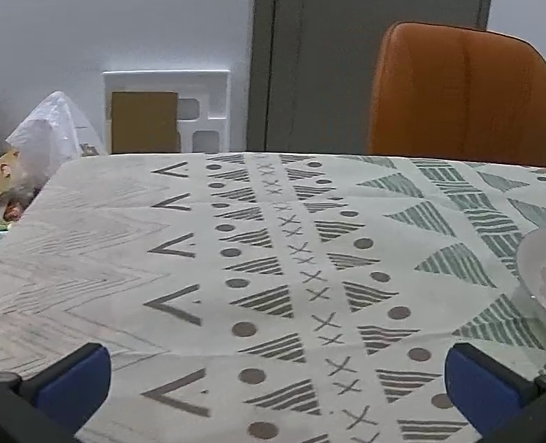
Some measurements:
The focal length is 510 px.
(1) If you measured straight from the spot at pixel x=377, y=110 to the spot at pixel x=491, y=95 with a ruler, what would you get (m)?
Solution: The spot at pixel x=491, y=95 lies at a distance from the spot at pixel x=377, y=110 of about 0.287 meters.
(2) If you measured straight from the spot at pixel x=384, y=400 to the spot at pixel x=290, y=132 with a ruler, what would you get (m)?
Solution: The spot at pixel x=290, y=132 lies at a distance from the spot at pixel x=384, y=400 of about 1.637 meters.
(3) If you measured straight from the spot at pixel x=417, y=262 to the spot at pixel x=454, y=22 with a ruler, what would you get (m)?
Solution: The spot at pixel x=454, y=22 lies at a distance from the spot at pixel x=417, y=262 of about 1.595 meters.
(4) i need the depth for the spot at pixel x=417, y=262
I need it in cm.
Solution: The distance between the lens and the spot at pixel x=417, y=262 is 45.2 centimeters.
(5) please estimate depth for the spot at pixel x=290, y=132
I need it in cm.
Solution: The camera sees the spot at pixel x=290, y=132 at a depth of 189.1 centimeters.
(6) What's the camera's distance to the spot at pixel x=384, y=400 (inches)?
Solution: The distance from the camera to the spot at pixel x=384, y=400 is 12.5 inches.
